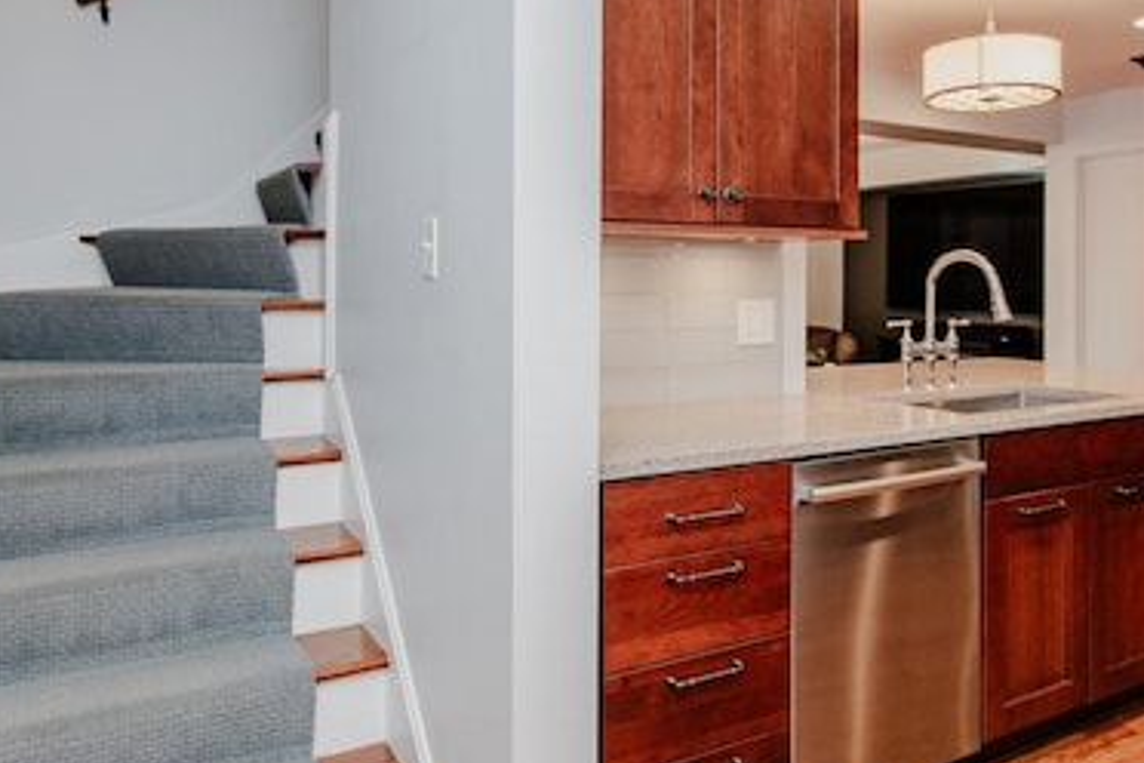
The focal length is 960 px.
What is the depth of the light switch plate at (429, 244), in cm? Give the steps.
Edges: (429, 216), (429, 280)
Actual size ≈ 13.0 cm
Size in the image = 280 - 216 = 64 px
Depth = focal length · actual size / size in the image = 960 · 13.0 / 64 = 195.0 cm
